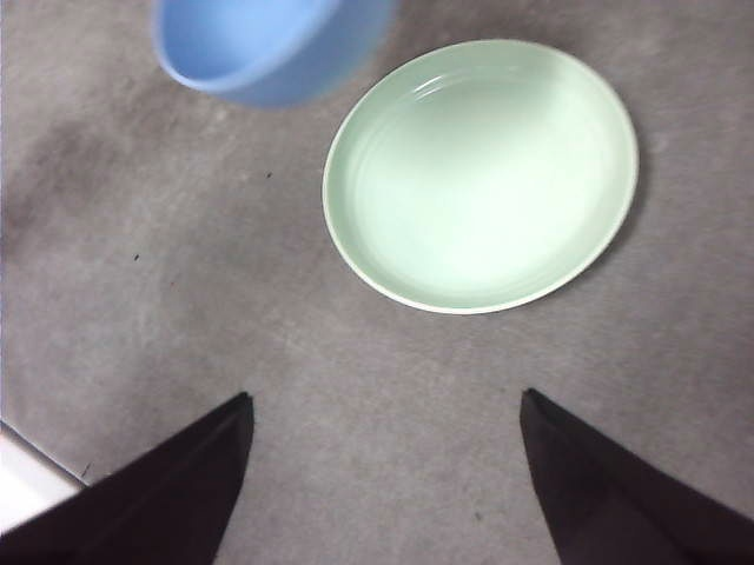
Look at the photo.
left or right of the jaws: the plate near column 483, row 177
Right
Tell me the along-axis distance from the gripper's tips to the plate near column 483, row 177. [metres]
0.262 metres
